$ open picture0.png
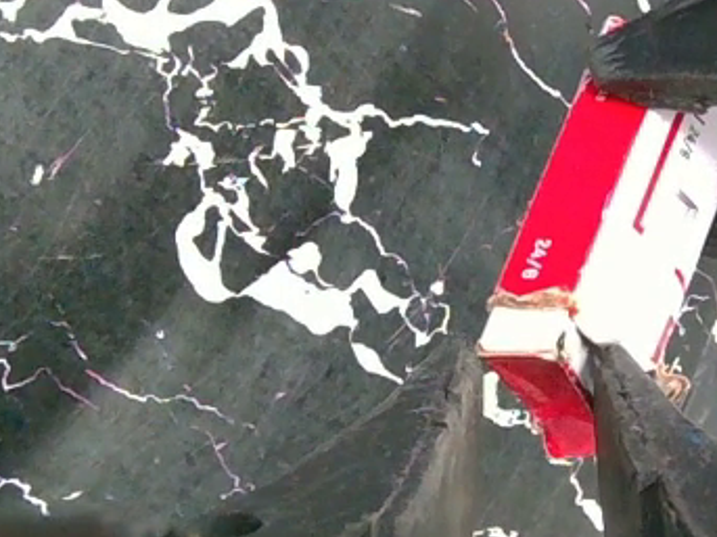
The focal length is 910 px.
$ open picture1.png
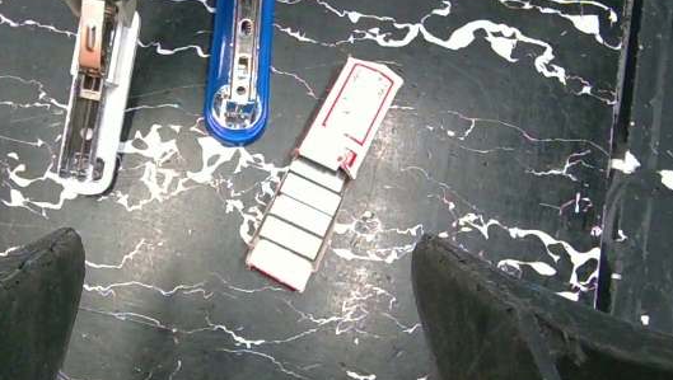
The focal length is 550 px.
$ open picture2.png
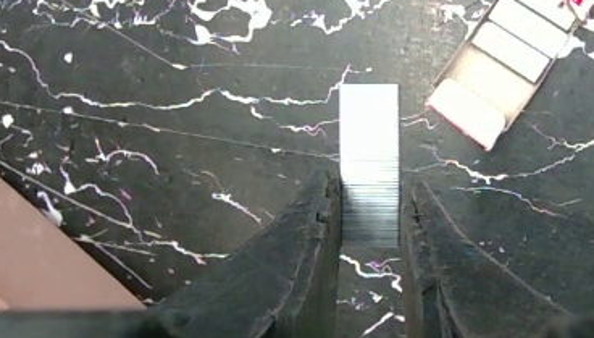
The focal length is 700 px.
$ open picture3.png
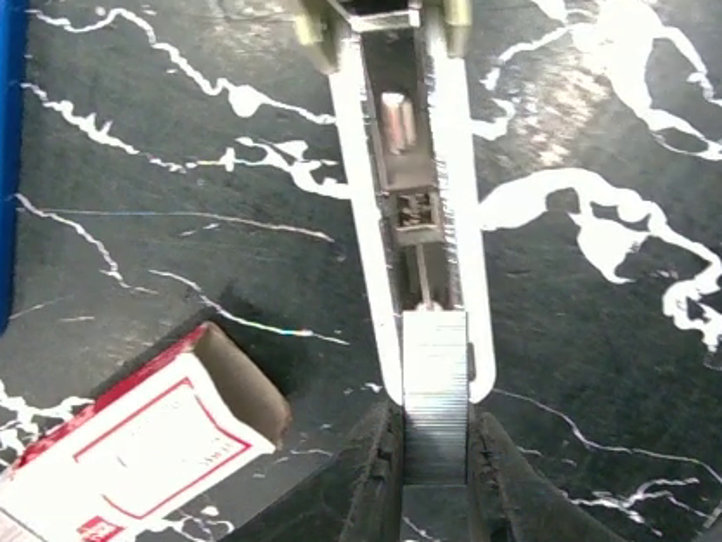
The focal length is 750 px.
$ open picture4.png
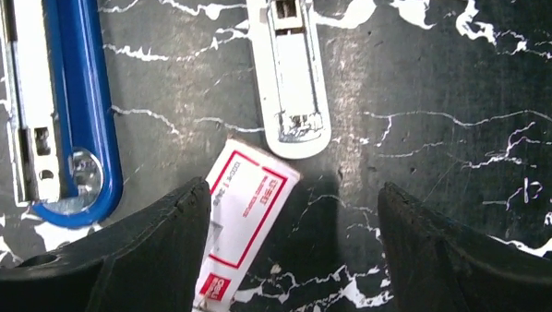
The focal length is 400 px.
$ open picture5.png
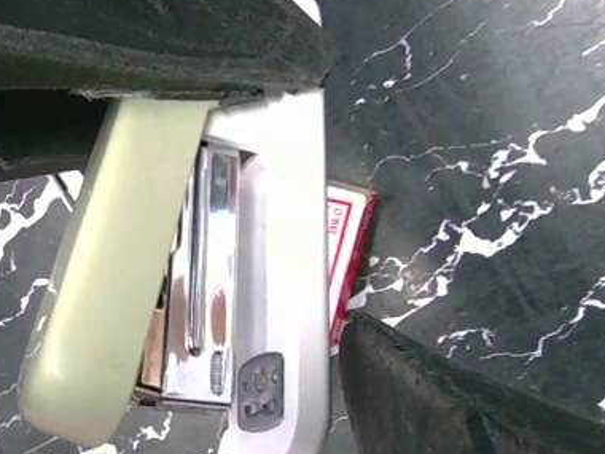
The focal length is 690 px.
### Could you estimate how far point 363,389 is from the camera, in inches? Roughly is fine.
5

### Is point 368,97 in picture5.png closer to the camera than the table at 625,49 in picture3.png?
no

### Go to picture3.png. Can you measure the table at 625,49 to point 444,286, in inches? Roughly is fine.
3

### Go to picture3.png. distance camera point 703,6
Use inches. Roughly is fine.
7

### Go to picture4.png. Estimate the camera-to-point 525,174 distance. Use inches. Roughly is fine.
8

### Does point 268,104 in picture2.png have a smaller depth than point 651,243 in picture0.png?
no

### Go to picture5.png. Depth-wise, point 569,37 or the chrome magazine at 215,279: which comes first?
chrome magazine at 215,279

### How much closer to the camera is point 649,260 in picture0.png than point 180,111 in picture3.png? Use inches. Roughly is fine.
2

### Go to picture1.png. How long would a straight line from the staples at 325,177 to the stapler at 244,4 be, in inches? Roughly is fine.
4

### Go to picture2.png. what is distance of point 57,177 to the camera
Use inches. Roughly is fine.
15

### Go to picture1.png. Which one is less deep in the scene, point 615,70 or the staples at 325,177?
staples at 325,177

